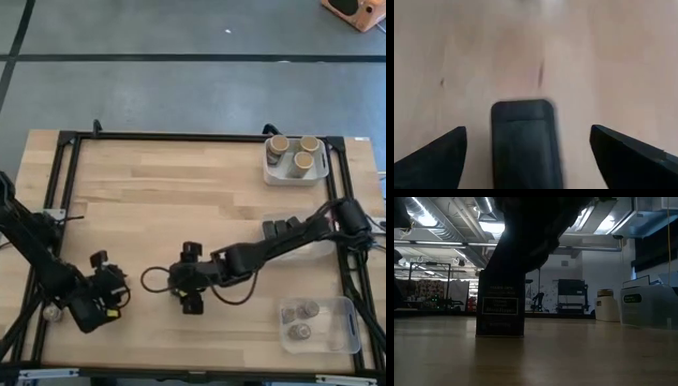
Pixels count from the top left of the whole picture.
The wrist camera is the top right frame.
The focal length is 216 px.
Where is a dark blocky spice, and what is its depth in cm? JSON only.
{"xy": [525, 150], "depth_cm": 8.9}
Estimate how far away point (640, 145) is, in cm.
7.9
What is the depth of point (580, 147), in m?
0.172
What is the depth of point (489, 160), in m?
0.168
